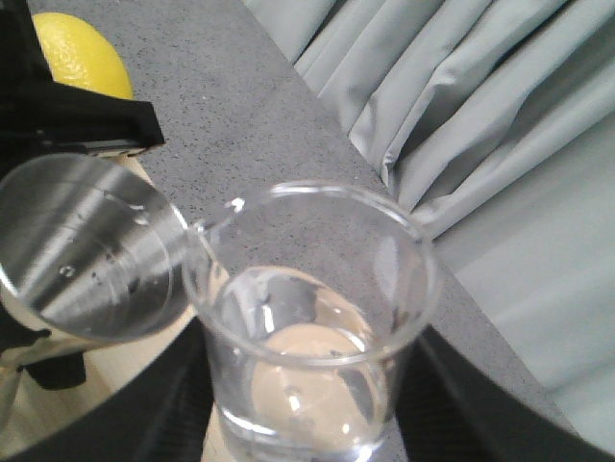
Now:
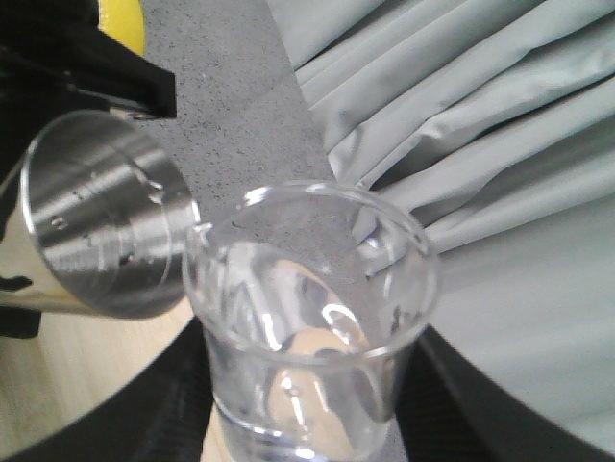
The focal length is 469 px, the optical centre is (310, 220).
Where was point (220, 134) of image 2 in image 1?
[234, 148]
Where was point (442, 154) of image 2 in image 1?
[462, 98]
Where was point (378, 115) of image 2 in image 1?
[386, 80]
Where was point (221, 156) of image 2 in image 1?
[241, 169]
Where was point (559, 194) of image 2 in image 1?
[598, 101]
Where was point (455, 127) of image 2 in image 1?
[466, 67]
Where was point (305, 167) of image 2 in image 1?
[328, 155]
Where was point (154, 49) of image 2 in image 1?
[150, 88]
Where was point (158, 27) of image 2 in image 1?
[148, 66]
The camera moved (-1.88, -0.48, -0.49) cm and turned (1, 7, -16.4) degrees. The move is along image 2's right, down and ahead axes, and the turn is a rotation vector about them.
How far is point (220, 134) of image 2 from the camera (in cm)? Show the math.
Match in image 1: (234, 148)
Lens distortion: small
With the camera's turn undone = (234, 148) rotated by (-1, -7, 16.4) degrees = (198, 127)
Shift in x = 198 - 220 = -22 px
Pixels from centre = 198 - 310 = -112 px
Depth = (focal length * move right - pixels from centre * move ahead) / shift = (469 * (-1.88) - (-112) * (-0.49)) / (-22) = (-881.72 - 54.88) / (-22) = -936.6 / (-22) = 42.6 cm
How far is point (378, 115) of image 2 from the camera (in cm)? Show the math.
Match in image 1: (386, 80)
Lens distortion: small
With the camera's turn undone = (386, 80) rotated by (-1, -7, 16.4) degrees = (363, 110)
Shift in x = 363 - 378 = -15 px
Pixels from centre = 363 - 310 = 53 px
Depth = (focal length * move right - pixels from centre * move ahead) / shift = (469 * (-1.88) - 53 * (-0.49)) / (-15) = (-881.72 - (-25.97)) / (-15) = -855.75 / (-15) = 57.0 cm
